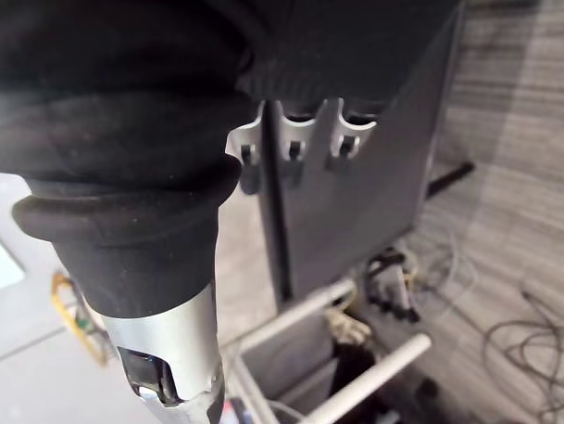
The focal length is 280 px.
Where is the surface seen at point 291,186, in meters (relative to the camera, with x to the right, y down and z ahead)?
(0.012, -0.035, 0.384)

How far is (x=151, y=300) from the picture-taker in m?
0.061

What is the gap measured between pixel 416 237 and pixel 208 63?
1027 mm

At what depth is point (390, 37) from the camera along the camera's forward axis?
2.52 inches

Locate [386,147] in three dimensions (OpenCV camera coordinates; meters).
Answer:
(0.168, -0.104, 0.465)

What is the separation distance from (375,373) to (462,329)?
0.327 metres

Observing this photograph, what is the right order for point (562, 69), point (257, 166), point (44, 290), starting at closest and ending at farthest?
point (257, 166), point (562, 69), point (44, 290)

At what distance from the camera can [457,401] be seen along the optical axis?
1100 millimetres

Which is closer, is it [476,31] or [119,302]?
[119,302]

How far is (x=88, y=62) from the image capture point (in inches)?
1.48

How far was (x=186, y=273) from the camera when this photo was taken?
0.063 metres

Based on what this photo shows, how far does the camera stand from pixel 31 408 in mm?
794

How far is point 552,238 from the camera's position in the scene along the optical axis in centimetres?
64.1

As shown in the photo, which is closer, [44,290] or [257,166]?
[257,166]

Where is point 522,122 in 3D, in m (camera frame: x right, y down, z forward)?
(0.501, -0.186, 0.612)

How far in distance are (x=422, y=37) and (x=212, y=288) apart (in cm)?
7.8

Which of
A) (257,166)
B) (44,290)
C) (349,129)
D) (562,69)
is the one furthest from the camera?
(44,290)

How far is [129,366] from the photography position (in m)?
0.069

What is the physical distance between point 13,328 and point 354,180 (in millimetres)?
916

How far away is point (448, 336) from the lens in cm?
100.7

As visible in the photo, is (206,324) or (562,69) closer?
(206,324)

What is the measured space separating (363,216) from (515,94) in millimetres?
427
